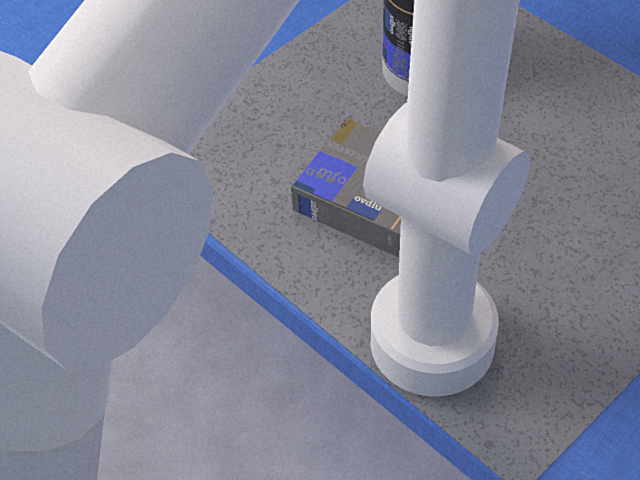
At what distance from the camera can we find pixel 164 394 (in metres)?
1.409

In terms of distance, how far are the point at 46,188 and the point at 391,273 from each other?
509mm

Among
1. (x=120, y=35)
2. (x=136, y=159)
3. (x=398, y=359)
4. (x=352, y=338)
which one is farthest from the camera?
(x=352, y=338)

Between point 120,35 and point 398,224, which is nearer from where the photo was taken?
point 120,35

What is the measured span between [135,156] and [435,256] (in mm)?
359

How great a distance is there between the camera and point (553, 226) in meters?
0.765

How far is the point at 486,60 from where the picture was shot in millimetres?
493

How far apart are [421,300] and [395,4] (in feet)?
0.818

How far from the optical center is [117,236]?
10.23 inches

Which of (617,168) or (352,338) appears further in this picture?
(617,168)

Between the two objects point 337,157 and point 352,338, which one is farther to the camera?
point 337,157

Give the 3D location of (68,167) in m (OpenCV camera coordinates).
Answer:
(-0.056, -0.016, 0.252)

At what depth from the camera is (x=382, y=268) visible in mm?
748

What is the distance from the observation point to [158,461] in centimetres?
135.3

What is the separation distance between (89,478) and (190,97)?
0.420ft

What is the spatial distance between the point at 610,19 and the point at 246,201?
1.099ft

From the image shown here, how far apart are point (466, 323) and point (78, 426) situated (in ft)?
1.256

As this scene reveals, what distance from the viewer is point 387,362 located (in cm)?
67.8

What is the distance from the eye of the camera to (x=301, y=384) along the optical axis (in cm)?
141.2

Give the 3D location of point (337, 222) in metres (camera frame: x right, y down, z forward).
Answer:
(0.012, -0.012, 0.761)

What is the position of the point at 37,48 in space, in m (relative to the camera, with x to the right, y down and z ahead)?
(-0.224, -0.152, 0.893)

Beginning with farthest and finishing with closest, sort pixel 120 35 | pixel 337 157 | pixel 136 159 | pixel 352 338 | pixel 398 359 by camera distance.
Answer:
pixel 337 157
pixel 352 338
pixel 398 359
pixel 120 35
pixel 136 159

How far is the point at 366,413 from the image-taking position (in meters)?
1.384
